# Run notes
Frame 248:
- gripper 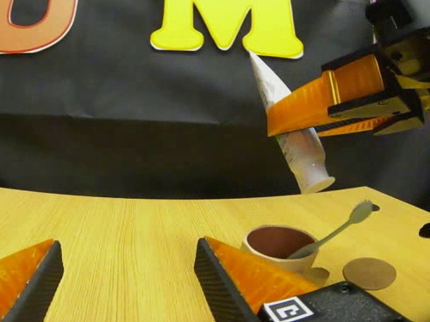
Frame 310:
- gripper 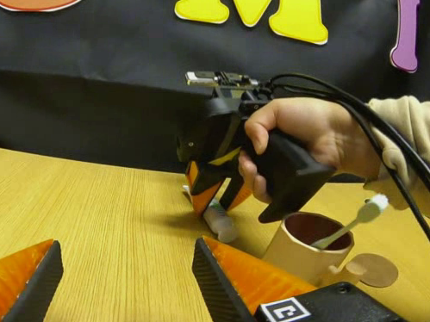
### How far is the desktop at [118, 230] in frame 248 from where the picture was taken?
38.6 cm.

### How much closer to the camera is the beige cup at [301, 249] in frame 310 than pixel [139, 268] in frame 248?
10.8 cm.

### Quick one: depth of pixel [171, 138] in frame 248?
53.2 cm.

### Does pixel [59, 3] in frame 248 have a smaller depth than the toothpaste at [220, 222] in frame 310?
No.

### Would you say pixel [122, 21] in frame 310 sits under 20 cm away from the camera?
No.

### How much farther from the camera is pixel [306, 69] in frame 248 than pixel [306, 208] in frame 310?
7.9 cm.

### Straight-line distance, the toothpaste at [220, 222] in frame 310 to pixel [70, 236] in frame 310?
18.1 cm.

